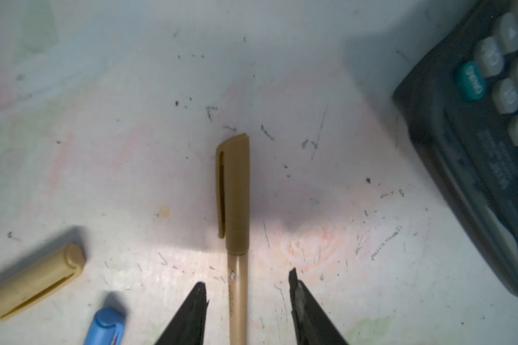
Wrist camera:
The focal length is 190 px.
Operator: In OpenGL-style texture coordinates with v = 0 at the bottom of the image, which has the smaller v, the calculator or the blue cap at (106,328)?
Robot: The blue cap.
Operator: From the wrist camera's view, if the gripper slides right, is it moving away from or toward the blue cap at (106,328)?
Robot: Away from.
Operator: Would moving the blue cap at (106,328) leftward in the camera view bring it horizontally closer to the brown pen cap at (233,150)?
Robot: No.
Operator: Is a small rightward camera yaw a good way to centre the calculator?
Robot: Yes.
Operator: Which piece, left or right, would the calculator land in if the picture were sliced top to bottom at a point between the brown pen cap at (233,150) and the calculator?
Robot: Right.
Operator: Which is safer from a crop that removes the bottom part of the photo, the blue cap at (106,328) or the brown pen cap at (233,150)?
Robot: The brown pen cap.
